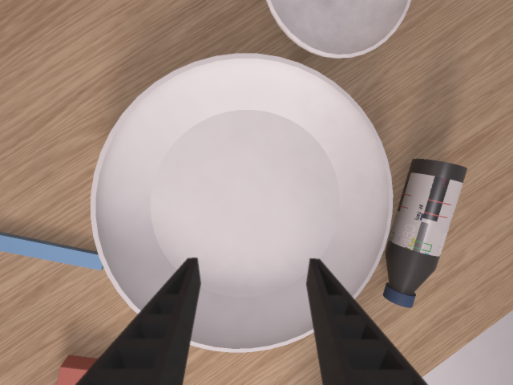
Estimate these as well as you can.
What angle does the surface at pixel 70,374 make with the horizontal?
0°
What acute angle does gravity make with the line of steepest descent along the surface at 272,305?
64°
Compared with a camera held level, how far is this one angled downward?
78°
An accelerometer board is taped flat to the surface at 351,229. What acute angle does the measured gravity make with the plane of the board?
63°
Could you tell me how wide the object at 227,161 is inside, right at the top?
27 cm
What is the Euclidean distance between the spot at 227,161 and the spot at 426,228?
21 cm
